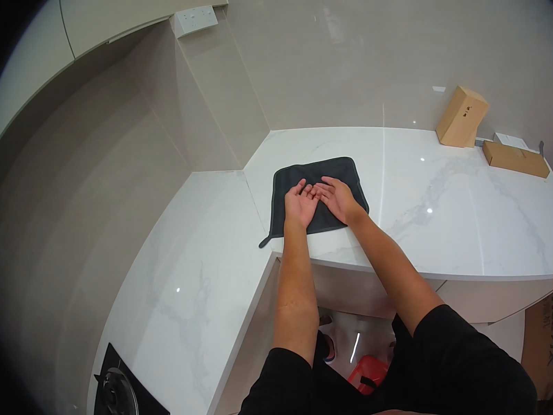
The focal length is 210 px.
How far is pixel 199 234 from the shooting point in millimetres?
672

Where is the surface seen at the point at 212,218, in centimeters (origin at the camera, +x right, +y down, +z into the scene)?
(-21.7, 3.7, 69.9)

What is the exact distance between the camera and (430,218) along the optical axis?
1.423 feet

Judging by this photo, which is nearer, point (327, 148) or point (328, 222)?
point (328, 222)

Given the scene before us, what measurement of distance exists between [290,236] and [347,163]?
32.6cm

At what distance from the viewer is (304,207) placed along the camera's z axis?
0.550 m

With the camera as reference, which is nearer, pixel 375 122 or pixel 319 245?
pixel 319 245

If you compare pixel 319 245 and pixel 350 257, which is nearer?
pixel 350 257

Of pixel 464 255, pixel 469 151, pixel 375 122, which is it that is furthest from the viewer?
pixel 375 122

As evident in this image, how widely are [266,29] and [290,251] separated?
0.933 meters

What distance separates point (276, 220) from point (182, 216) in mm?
398

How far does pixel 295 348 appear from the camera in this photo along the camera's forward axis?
257 millimetres

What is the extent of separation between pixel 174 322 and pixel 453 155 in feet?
3.316

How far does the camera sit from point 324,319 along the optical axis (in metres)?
1.018

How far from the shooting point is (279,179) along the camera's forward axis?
2.323 ft

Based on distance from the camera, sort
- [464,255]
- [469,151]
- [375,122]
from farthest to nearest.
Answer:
[375,122] → [469,151] → [464,255]

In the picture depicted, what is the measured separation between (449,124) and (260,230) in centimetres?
71.7

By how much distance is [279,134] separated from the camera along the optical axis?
3.009 feet

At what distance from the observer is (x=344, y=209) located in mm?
491

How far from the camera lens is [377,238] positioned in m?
0.370

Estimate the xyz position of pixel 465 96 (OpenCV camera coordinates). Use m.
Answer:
(0.575, -0.356, 0.395)

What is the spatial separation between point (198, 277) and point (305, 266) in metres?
0.336

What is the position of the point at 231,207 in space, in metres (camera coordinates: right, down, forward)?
(-0.151, -0.001, 0.704)
